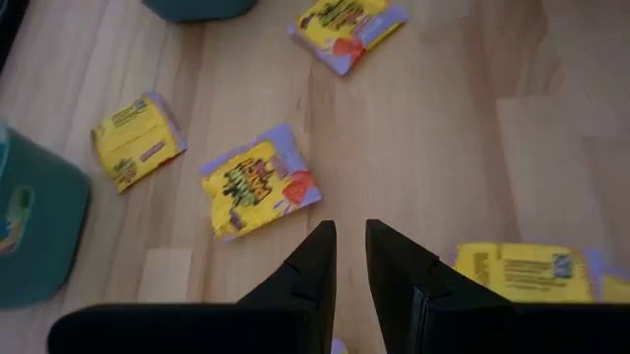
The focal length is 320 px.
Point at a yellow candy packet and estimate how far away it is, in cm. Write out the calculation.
Position in the image: (136, 138)
Opposite edges: (101, 163), (170, 118)
Size in the image = sqrt((170 - 101)^2 + (163 - 118)^2) = 82 px
True size ≈ 7.3 cm
Distance = focal length * true size / size in the image = 320 * 7.3 / 82 = 28.5 cm
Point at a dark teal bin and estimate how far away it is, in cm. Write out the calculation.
Position in the image: (44, 185)
Opposite edges: (45, 150), (45, 299)
Size in the image = 299 - 150 = 149 px
True size ≈ 11.8 cm
Distance = focal length * true size / size in the image = 320 * 11.8 / 149 = 25.3 cm
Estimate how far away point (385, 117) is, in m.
0.24
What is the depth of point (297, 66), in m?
0.28
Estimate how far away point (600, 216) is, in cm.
19.2
